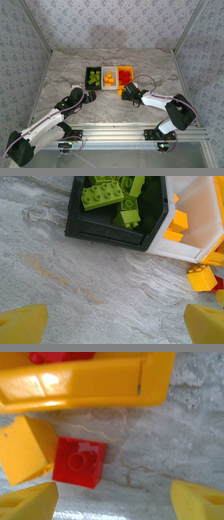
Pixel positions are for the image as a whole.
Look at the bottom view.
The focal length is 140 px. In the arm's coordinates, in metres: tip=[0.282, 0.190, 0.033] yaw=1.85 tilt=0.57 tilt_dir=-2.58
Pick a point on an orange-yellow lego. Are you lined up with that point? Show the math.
Orange-yellow lego: at (26, 448)
Going straight down, the gripper lands at: (117, 481)
Error right in the picture ≈ -0.058 m
Error up in the picture ≈ 0.028 m
Picture right, in the arm's axes = (cos(yaw), sin(yaw)) = (cos(1.85), sin(1.85)) = (-0.276, 0.961)
Picture up, in the arm's axes = (-sin(yaw), cos(yaw)) = (-0.961, -0.276)
Move = error right · picture right + error up · picture up = -0.058 · (-0.276, 0.961) + 0.028 · (-0.961, -0.276) = (-0.011, -0.063) m
New position = tip + move = (0.282, 0.190) + (-0.011, -0.063) = (0.271, 0.127) m
Distance to move = √((-0.011)² + (-0.063)²) = 0.064 m
Lined up (within 0.02 m)? 0.064 ≥ 0.02, so no
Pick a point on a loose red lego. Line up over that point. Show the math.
Loose red lego: at (79, 461)
Going straight down, the gripper lands at: (117, 481)
Error right in the picture ≈ -0.026 m
Error up in the picture ≈ 0.018 m
Picture right, in the arm's axes = (cos(yaw), sin(yaw)) = (cos(1.85), sin(1.85)) = (-0.276, 0.961)
Picture up, in the arm's axes = (-sin(yaw), cos(yaw)) = (-0.961, -0.276)
Move = error right · picture right + error up · picture up = -0.026 · (-0.276, 0.961) + 0.018 · (-0.961, -0.276) = (-0.010, -0.030) m
New position = tip + move = (0.282, 0.190) + (-0.010, -0.030) = (0.272, 0.160) m
Distance to move = √((-0.010)² + (-0.030)²) = 0.032 m
Lined up before the move (within 0.02 m)? 0.032 ≥ 0.02, so no
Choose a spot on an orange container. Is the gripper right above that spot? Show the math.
Orange container: at (87, 380)
Going straight down, the gripper lands at: (117, 481)
Error right in the picture ≈ -0.009 m
Error up in the picture ≈ 0.065 m
Picture right, in the arm's axes = (cos(yaw), sin(yaw)) = (cos(1.85), sin(1.85)) = (-0.276, 0.961)
Picture up, in the arm's axes = (-sin(yaw), cos(yaw)) = (-0.961, -0.276)
Move = error right · picture right + error up · picture up = -0.009 · (-0.276, 0.961) + 0.065 · (-0.961, -0.276) = (-0.060, -0.027) m
New position = tip + move = (0.282, 0.190) + (-0.060, -0.027) = (0.222, 0.163) m
Distance to move = √((-0.060)² + (-0.027)²) = 0.066 m
Lined up (within 0.02 m)? 0.066 ≥ 0.02, so no
